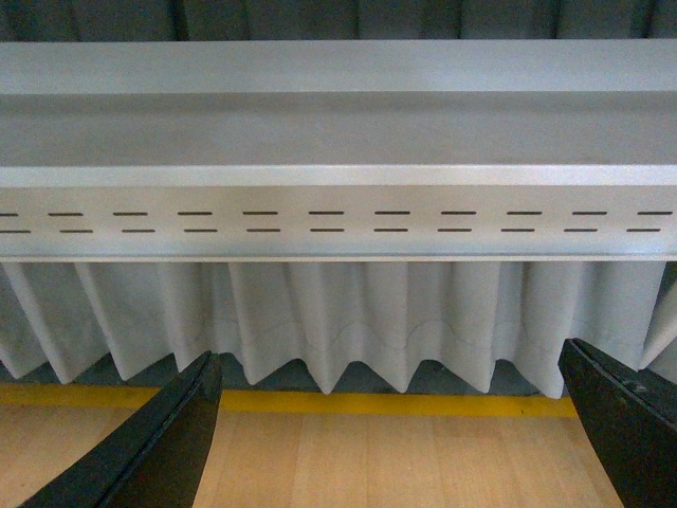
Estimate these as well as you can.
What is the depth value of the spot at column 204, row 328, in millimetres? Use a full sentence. The estimated depth of the spot at column 204, row 328 from the camera is 789mm.
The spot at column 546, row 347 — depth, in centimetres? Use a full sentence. The spot at column 546, row 347 is at a depth of 73.3cm.
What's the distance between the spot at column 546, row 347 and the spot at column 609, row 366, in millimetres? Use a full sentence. The spot at column 546, row 347 and the spot at column 609, row 366 sit about 732mm from each other.
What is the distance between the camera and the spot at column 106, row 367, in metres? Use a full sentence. The spot at column 106, row 367 lies at roughly 0.789m from the camera.
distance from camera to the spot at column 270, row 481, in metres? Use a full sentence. The camera is separated from the spot at column 270, row 481 by 0.684m.
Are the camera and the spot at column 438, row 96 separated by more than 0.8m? No
